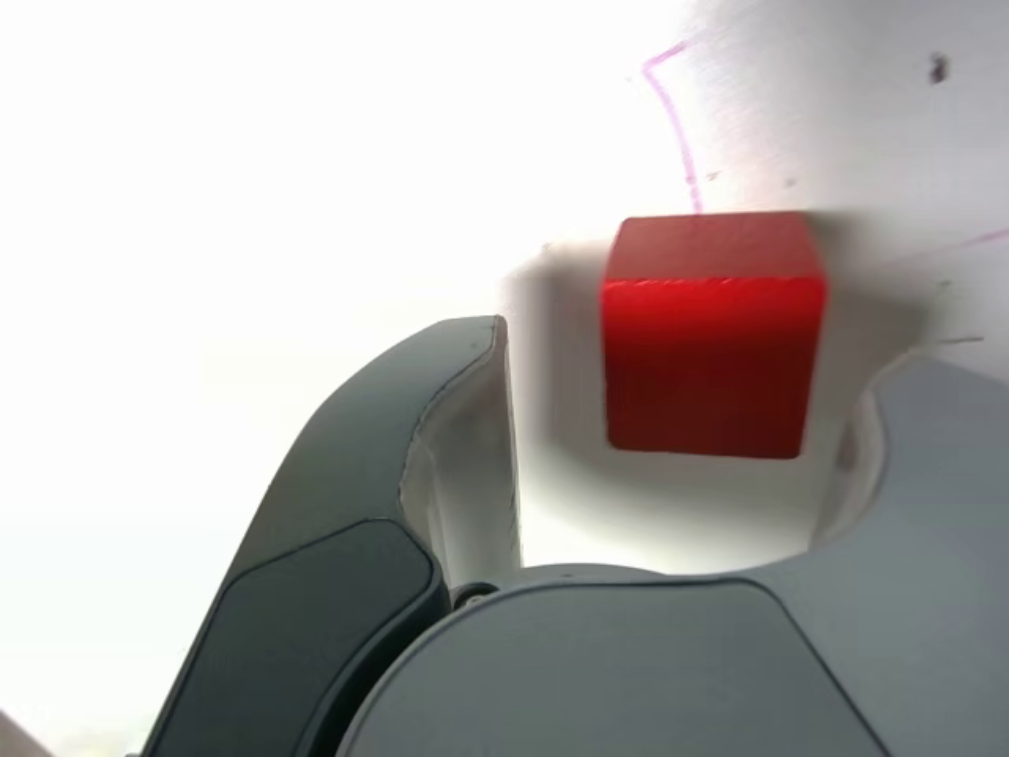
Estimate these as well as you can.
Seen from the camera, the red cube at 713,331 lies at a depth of 11.0 centimeters.
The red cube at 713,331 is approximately 3.8 centimeters in width.
